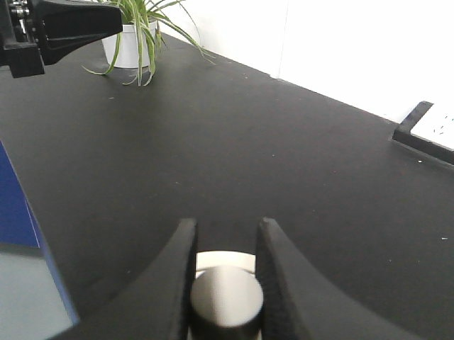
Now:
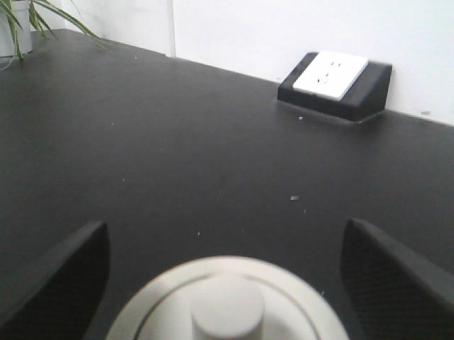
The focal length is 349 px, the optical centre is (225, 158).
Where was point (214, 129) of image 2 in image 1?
[354, 168]
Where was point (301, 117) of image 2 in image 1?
[420, 161]
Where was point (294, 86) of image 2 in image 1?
[412, 131]
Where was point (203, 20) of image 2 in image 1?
[315, 53]
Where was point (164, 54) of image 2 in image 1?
[268, 75]
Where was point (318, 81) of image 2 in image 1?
[434, 131]
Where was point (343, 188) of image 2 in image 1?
out of view
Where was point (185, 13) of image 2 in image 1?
[297, 43]
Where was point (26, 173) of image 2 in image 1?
[241, 201]
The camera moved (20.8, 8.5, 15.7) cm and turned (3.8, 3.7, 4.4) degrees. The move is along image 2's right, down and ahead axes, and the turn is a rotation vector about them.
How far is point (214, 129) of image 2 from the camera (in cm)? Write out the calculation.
Same point in image 1: (354, 168)
Lens distortion: small
With the camera's turn undone = (354, 168) rotated by (-3.8, -3.7, -4.4) degrees = (331, 182)
Parallax in x = 331 - 214 = 117 px
Pixels from centre = 331 - 225 = 106 px
Depth = (focal length * move right - pixels from centre * move ahead) / parallax = (349 * 20.8 - 106 * 15.7) / 117 = (7259.2 - 1664.2) / 117 = 5595 / 117 = 47.8 cm
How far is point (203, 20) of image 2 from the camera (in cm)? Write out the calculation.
Same point in image 1: (315, 53)
Lens distortion: small
With the camera's turn undone = (315, 53) rotated by (-3.8, -3.7, -4.4) degrees = (283, 74)
Parallax in x = 283 - 203 = 80 px
Pixels from centre = 283 - 225 = 58 px
Depth = (focal length * move right - pixels from centre * move ahead) / parallax = (349 * 20.8 - 58 * 15.7) / 80 = (7259.2 - 910.6) / 80 = 6348.6 / 80 = 79.4 cm
